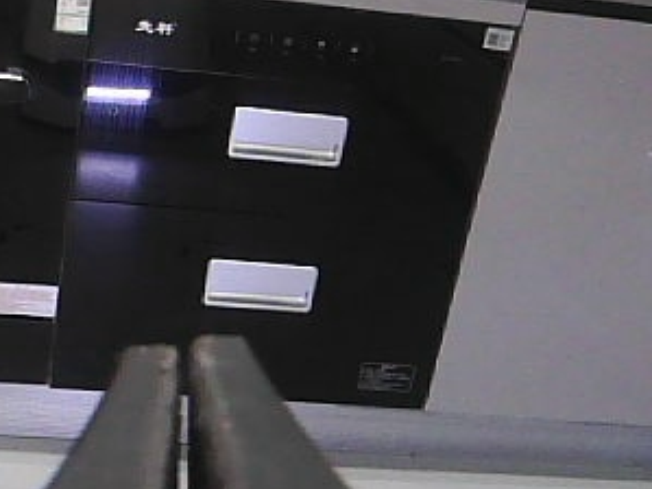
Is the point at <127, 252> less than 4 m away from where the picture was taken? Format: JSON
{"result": true}
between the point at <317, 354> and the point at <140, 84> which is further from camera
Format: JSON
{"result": "point at <317, 354>"}
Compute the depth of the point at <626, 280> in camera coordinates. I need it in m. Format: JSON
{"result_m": 1.75}
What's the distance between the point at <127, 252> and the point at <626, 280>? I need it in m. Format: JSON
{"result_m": 0.77}
